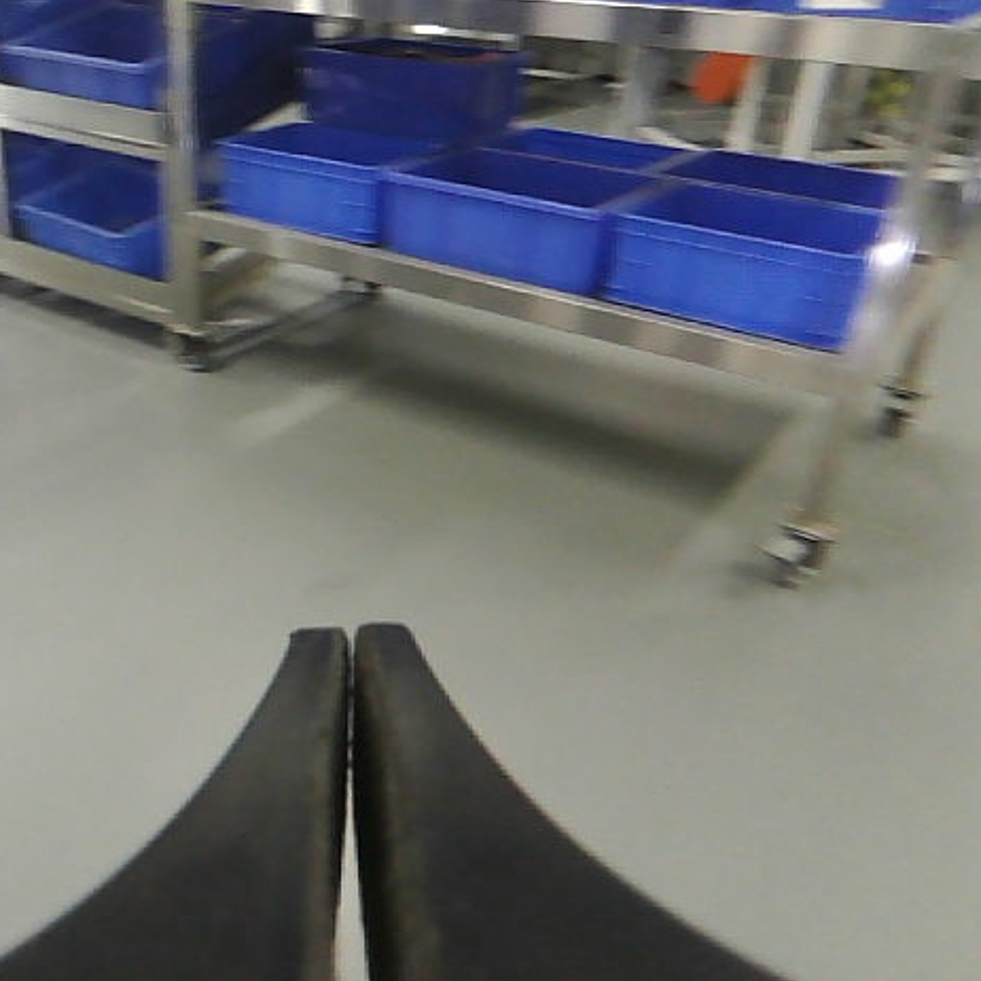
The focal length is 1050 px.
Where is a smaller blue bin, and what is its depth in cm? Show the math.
Location: (721, 257)
Edge pixels: (615, 234), (862, 283)
Size in pixels = sqrt((862 - 615)**2 + (283 - 234)**2) = 252 px
Physical size ~ 40.8 cm
Distance = focal length * physical size / size in pixels = 1050 * 40.8 / 252 = 170.0 cm
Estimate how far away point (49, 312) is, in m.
2.857
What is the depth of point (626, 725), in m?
1.496
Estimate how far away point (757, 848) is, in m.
1.312
